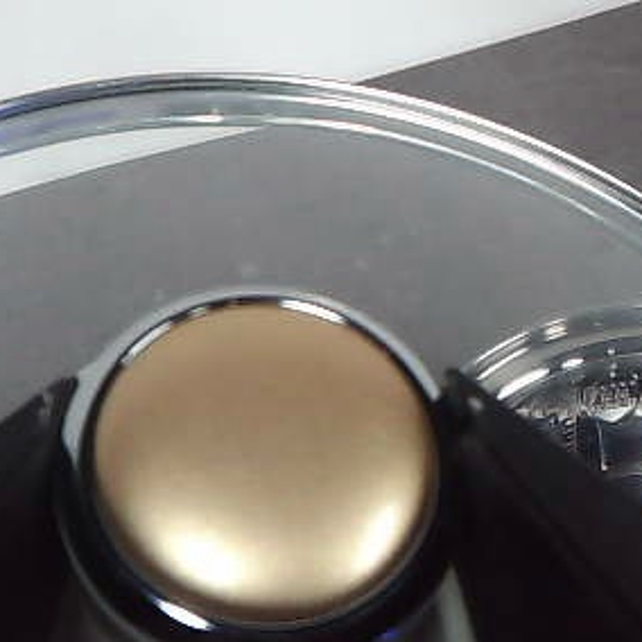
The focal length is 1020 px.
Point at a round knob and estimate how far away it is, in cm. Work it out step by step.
Pixel: (265, 457)
Edges: (91, 463), (435, 463)
Span in the image = 435 - 91 = 344 px
Real span ~ 3.5 cm
Depth = focal length * real span / span in the image = 1020 * 3.5 / 344 = 10.4 cm
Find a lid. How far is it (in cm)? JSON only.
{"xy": [258, 265], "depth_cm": 73.6}
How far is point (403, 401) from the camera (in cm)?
10.7
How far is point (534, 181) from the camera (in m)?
0.209
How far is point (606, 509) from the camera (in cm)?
9.3
